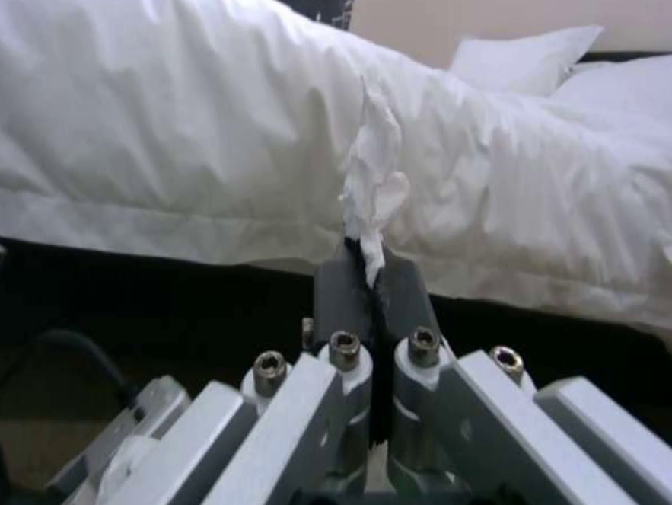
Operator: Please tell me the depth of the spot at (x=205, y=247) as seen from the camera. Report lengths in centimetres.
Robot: That's 40.2 cm.
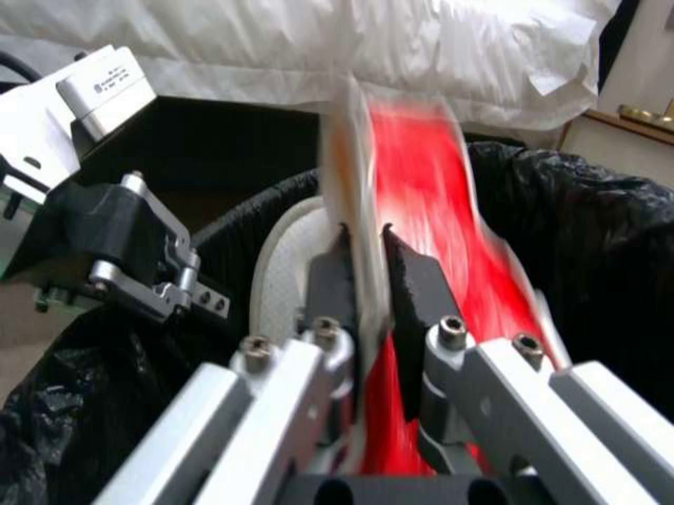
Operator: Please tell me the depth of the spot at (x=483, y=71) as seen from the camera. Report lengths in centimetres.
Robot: That's 77.8 cm.
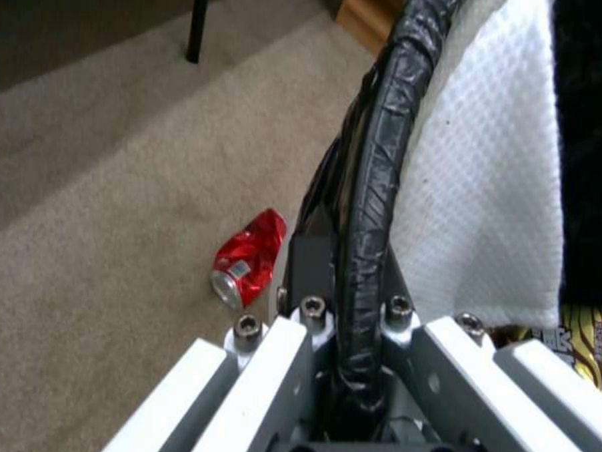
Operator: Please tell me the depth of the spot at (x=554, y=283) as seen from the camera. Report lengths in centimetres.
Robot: That's 13.3 cm.
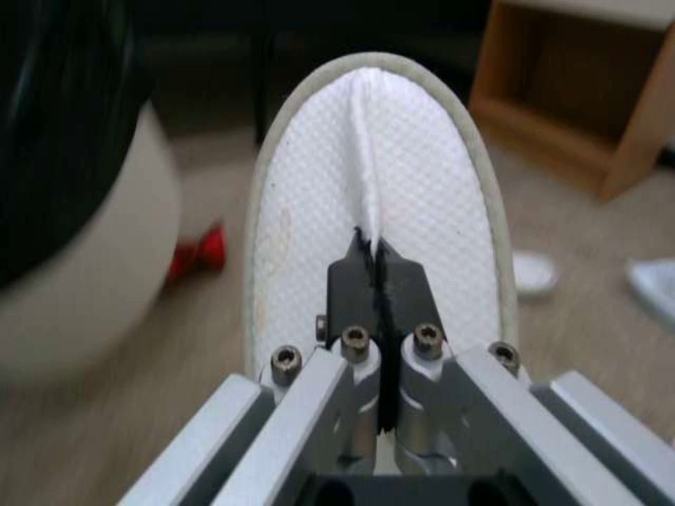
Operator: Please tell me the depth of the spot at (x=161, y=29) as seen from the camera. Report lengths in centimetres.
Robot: That's 58.2 cm.
